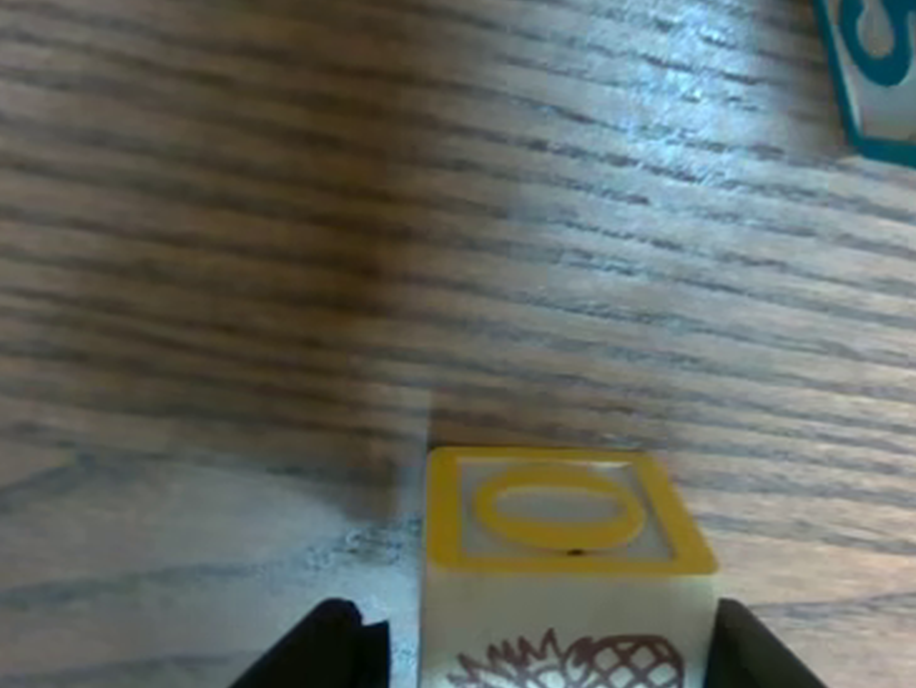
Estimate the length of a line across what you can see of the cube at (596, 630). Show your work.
True span ≈ 2.9 cm
Endpoints: (423, 625), (711, 634)
Apparent span = √((711 - 423)² + (634 - 625)²) = 288 px
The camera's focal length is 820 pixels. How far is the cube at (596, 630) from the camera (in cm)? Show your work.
Distance = focal length · true span / apparent span = 820 · 2.9 / 288 = 8.3 cm
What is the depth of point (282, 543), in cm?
11.1
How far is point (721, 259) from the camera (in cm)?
10.3
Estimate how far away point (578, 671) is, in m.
0.082
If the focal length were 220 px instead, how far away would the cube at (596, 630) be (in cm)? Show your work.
Distance = focal length · true span / apparent span = 220 · 2.9 / 288 = 2.2 cm
